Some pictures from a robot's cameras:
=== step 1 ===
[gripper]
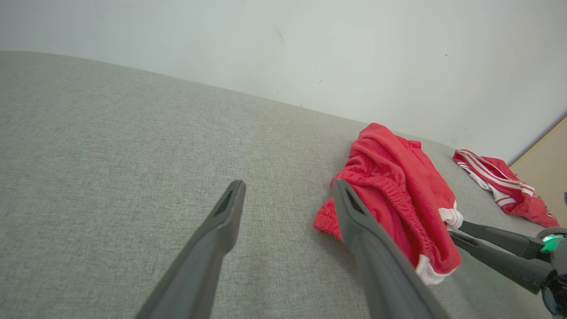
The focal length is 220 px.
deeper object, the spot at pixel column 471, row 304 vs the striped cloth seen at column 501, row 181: striped cloth seen at column 501, row 181
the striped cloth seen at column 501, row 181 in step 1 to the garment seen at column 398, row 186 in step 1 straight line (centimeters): 35.5
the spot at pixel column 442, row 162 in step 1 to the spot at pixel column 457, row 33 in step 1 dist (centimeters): 44.5
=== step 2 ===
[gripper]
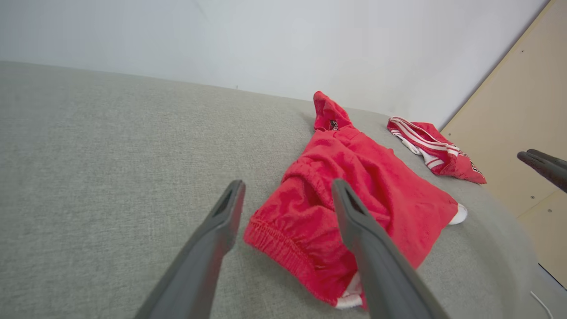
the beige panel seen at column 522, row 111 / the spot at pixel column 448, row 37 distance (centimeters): 46.1
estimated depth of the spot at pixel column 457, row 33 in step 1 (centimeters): 58.8
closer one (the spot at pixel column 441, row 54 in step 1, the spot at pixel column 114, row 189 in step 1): spot at pixel column 114, row 189 in step 1
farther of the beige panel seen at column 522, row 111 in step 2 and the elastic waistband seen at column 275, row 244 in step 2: beige panel
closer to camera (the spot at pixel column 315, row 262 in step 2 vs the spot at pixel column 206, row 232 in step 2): spot at pixel column 206, row 232 in step 2
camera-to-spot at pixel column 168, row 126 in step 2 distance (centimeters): 21.8
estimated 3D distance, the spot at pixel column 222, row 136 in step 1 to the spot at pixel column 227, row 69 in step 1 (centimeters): 37.2
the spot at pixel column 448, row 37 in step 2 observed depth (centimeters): 75.0
